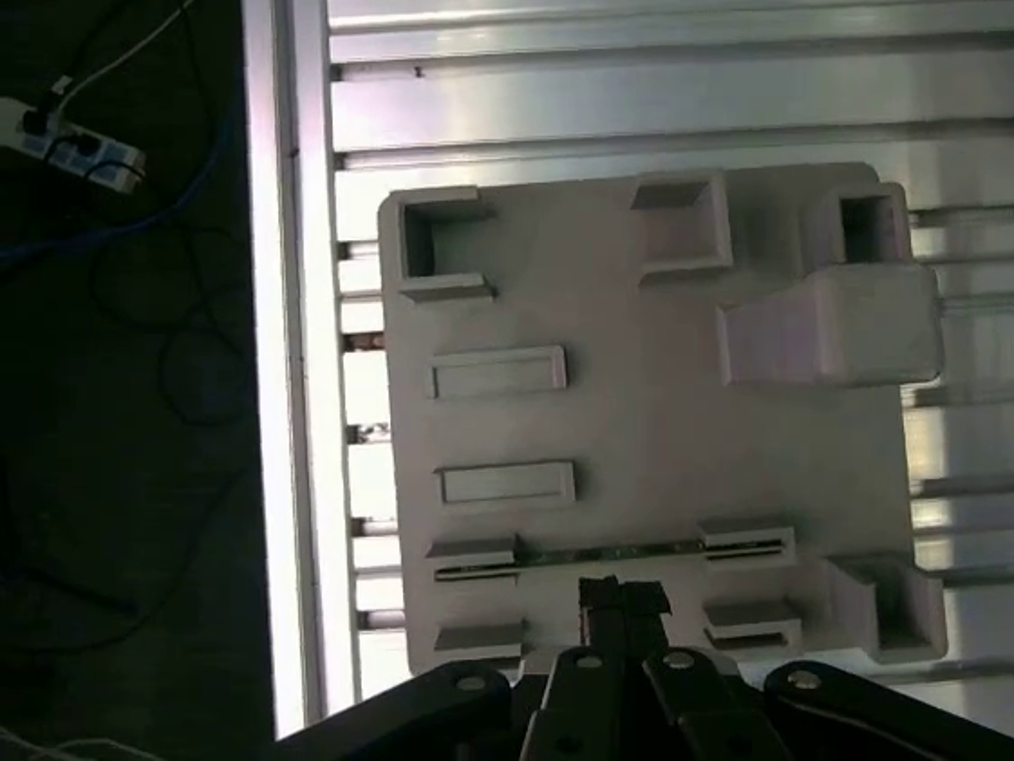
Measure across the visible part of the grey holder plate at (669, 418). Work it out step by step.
Real size: about 21.8 cm
Edge pixels: (391, 431), (900, 410)
Size in pixels = sqrt((900 - 391)^2 + (431 - 410)^2) = 509 px
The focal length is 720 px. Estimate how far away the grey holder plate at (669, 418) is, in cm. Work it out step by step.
Depth = focal length * real size / size in pixels = 720 * 21.8 / 509 = 30.8 cm
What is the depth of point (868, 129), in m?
0.32
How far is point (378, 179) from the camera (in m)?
0.31
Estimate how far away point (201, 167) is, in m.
1.14
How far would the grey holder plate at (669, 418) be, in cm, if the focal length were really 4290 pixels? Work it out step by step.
Depth = focal length * real size / size in pixels = 4290 * 21.8 / 509 = 183.7 cm
